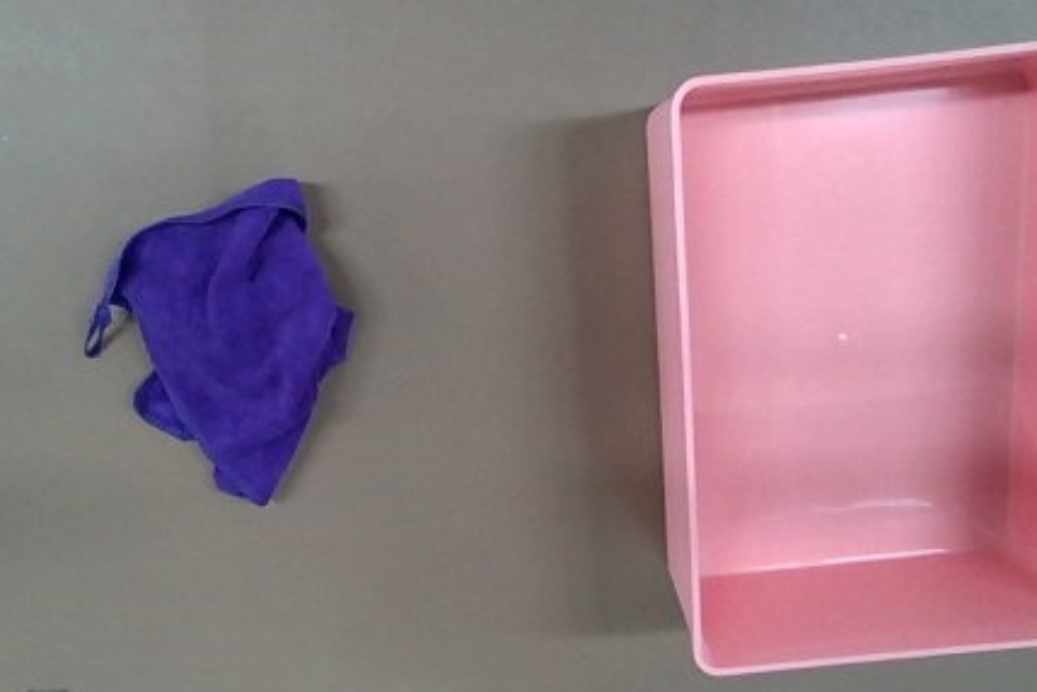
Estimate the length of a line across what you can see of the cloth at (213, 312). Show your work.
Physical span ≈ 14.3 cm
Endpoints: (117, 262), (327, 371)
Apparent span = √((327 − 117)² + (371 − 262)²) = 237 px
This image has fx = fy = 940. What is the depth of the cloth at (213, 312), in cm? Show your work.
Depth = focal length × physical span ÷ apparent span = 940 × 14.3 ÷ 237 = 56.7 cm
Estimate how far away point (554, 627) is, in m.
0.630
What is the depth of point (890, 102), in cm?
54.1
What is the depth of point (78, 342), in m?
0.592
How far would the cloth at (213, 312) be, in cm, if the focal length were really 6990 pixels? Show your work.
Depth = focal length × physical span ÷ apparent span = 6990 × 14.3 ÷ 237 = 421.8 cm
